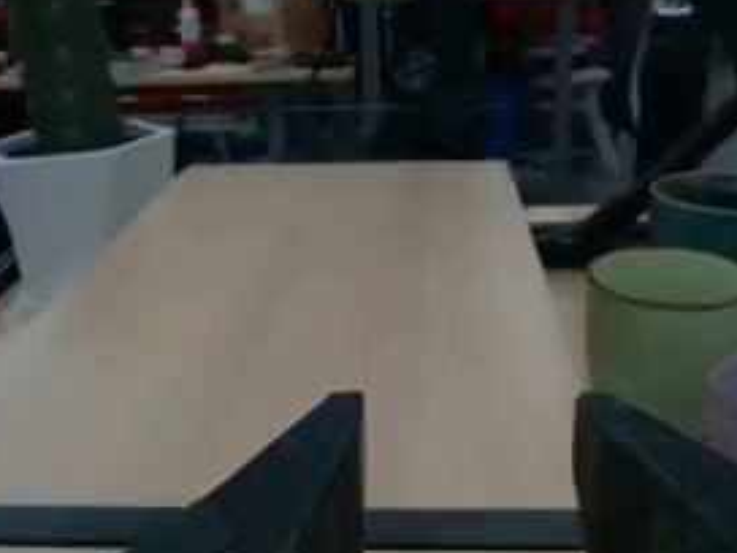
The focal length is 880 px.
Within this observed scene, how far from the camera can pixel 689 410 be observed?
1.481 ft

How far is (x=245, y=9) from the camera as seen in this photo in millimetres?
3133

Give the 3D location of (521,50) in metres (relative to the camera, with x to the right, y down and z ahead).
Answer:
(0.550, -0.810, 3.135)

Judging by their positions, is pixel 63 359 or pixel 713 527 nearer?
pixel 713 527

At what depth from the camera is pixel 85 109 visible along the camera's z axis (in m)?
0.663

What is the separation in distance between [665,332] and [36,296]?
482 mm

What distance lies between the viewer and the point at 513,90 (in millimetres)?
3129

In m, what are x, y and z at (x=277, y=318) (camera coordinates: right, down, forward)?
(-0.035, 0.016, 0.342)

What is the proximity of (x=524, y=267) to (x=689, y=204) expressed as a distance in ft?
0.908

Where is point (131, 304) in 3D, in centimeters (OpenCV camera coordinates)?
(-9.4, 1.1, 35.5)

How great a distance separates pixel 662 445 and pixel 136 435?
20.6 centimetres

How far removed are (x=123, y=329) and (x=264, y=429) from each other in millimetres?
95

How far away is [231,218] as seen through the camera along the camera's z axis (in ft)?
1.494

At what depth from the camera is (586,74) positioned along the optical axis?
10.039 ft

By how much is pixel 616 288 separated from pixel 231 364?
23.5 cm

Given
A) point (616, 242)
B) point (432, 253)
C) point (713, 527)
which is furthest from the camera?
point (616, 242)

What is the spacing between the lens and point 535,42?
10.190ft

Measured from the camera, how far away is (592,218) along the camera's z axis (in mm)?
779

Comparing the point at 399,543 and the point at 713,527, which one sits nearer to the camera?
the point at 713,527

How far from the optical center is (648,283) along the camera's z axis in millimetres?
463

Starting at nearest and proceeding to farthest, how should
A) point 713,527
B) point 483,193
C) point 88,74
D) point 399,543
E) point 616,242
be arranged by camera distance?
point 713,527
point 399,543
point 483,193
point 88,74
point 616,242

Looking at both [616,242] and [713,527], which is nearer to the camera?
[713,527]

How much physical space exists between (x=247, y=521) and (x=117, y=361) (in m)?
0.250
